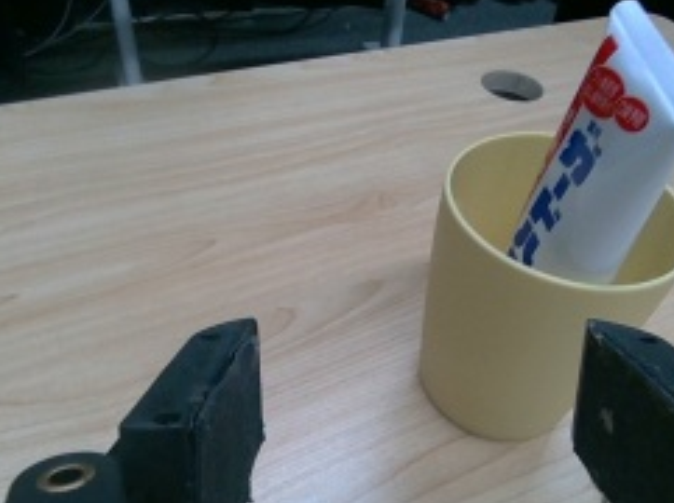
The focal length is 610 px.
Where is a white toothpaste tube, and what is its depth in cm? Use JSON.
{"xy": [605, 149], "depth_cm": 16.2}
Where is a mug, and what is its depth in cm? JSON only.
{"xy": [524, 317], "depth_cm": 19.5}
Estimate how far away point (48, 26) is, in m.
1.654
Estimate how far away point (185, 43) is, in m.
1.797
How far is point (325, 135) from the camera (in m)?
0.402
